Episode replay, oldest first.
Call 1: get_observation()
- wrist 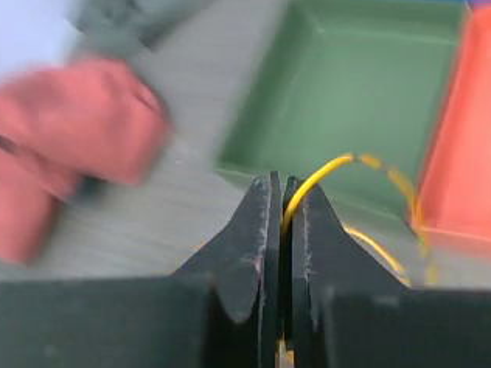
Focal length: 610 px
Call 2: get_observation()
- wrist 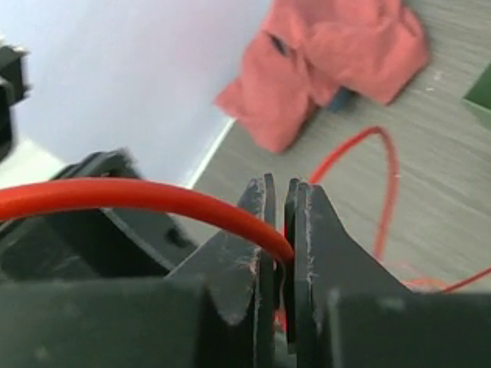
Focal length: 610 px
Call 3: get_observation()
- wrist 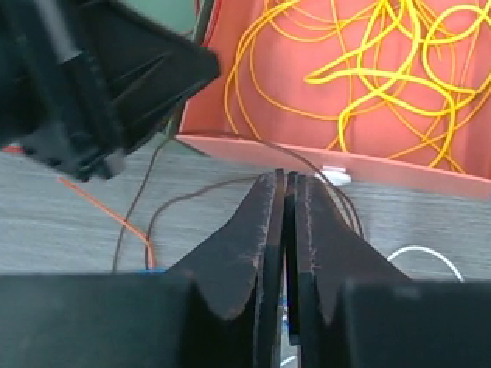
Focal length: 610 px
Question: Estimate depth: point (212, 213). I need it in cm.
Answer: 41.8 centimetres

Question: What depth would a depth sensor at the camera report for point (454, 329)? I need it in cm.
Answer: 3.3 centimetres

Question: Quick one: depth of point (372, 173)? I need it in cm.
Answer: 35.3 centimetres

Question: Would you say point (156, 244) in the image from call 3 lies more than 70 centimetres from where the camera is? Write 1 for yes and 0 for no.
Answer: 0

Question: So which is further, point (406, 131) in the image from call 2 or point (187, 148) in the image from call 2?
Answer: point (187, 148) in the image from call 2

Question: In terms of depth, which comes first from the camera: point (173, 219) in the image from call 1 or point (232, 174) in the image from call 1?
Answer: point (232, 174) in the image from call 1

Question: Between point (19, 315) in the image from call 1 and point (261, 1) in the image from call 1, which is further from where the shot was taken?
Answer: point (261, 1) in the image from call 1

